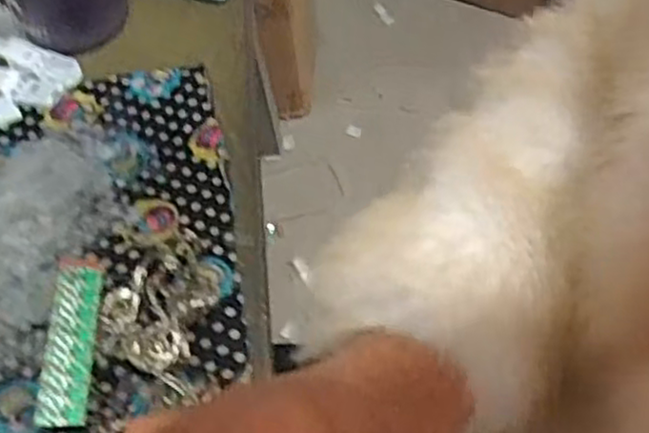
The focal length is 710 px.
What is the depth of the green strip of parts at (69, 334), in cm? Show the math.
Edge pixels: (81, 259), (58, 429)
Physical size: about 8.8 cm
Apparent size = sqrt((81 - 58)^2 + (429 - 259)^2) = 172 px
Depth = focal length * physical size / apparent size = 710 * 8.8 / 172 = 36.3 cm
